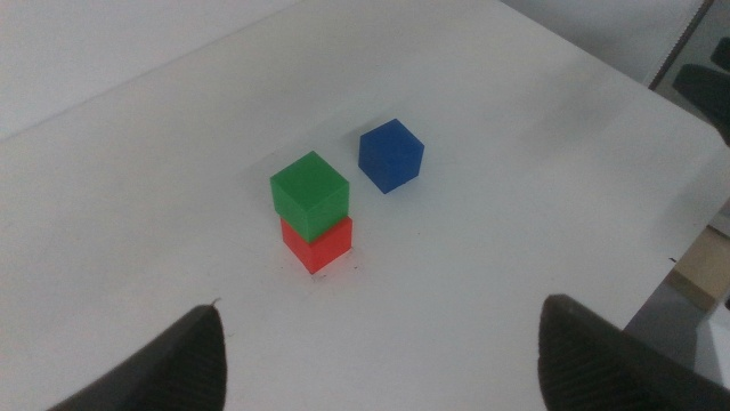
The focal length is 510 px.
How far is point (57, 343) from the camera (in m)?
0.461
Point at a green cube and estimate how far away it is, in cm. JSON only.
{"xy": [310, 188], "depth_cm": 44.2}
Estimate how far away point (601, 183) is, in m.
0.578
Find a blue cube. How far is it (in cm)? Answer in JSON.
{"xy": [391, 148], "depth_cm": 53.6}
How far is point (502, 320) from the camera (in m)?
0.485
